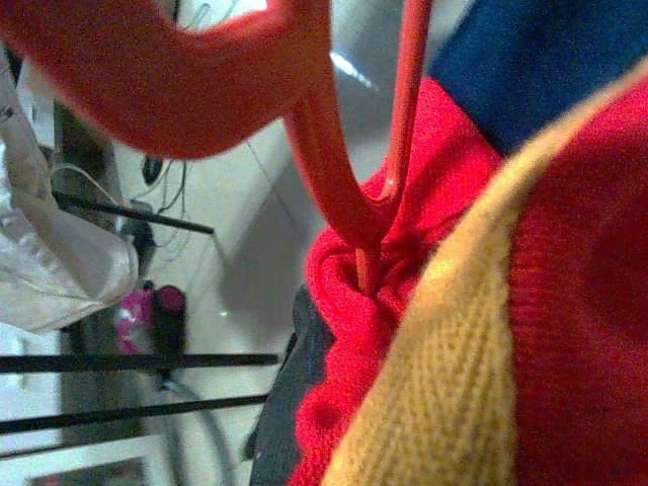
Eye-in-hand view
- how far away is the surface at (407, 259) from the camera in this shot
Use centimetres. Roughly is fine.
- 9 cm, roughly.
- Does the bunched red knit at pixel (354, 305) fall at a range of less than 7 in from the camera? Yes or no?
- Yes
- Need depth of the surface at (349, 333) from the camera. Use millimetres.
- 75 mm, roughly.
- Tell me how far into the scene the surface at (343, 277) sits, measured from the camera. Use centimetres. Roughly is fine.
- It's roughly 9 cm from the lens.
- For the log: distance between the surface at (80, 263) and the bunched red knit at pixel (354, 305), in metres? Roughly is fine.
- Straight line: 0.55 m.
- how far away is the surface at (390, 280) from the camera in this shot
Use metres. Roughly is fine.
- It's 0.08 m away.
